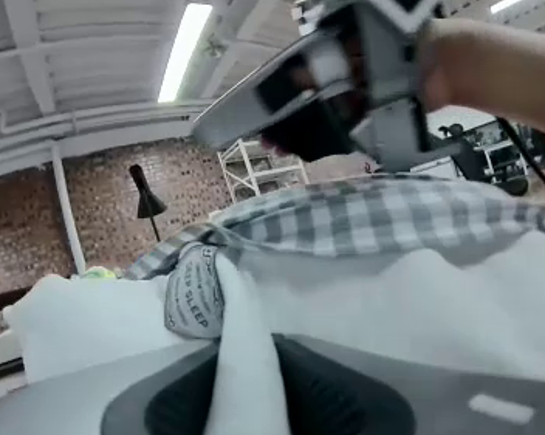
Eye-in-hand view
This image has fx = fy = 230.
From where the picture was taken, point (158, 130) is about 2.85 m away.
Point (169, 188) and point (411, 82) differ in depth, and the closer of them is point (411, 82).
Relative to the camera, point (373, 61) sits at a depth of 0.11 m.
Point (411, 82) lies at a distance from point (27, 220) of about 3.26 m.
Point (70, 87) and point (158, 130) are 1.24 m apart.
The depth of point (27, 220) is 1.80 m.
